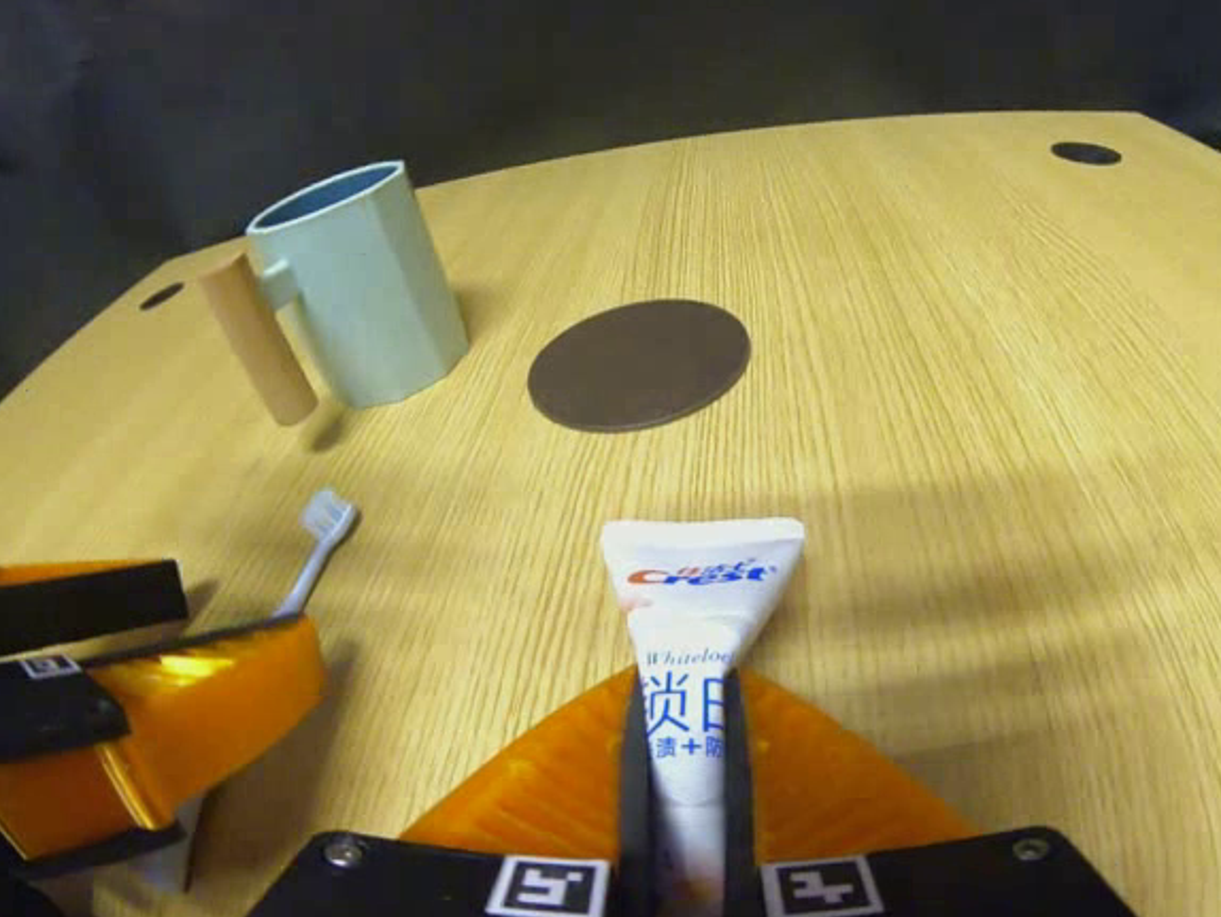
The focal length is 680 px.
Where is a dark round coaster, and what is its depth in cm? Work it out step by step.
Location: (639, 364)
Opposite edges: (529, 393), (748, 338)
Apparent span = sqrt((748 - 529)**2 + (393 - 338)**2) = 226 px
Physical span ~ 9.1 cm
Distance from the camera = focal length * physical span / apparent span = 680 * 9.1 / 226 = 27.4 cm
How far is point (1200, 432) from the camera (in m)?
0.18
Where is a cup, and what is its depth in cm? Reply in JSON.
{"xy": [337, 258], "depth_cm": 23.2}
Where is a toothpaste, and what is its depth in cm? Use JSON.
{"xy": [696, 571], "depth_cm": 16.6}
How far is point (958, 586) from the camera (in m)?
0.16
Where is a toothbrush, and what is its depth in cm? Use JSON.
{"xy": [326, 513], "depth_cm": 20.6}
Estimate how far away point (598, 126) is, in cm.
55.8
